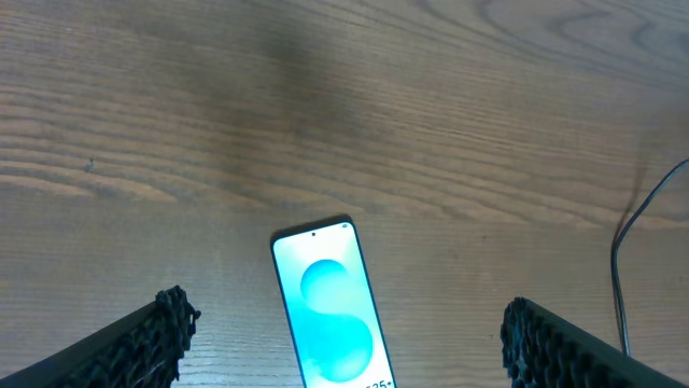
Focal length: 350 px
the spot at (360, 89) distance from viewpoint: 0.34 m
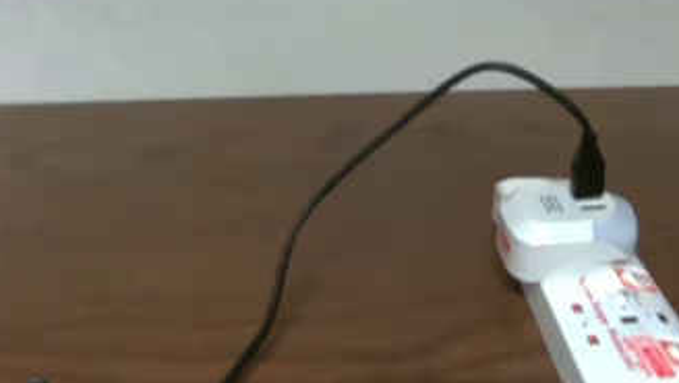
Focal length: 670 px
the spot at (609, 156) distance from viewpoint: 0.50 m
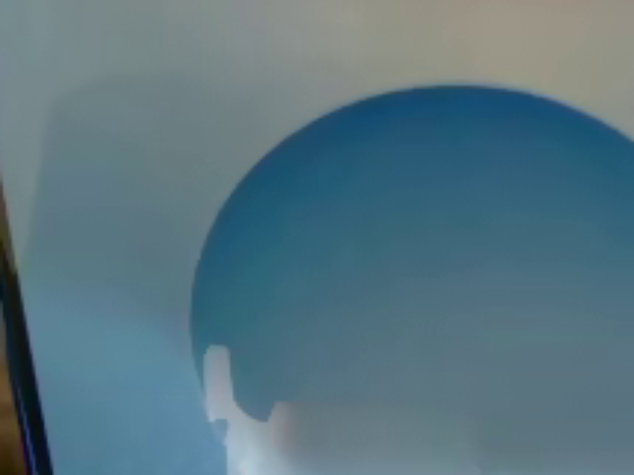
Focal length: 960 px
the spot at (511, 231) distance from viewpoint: 0.07 m
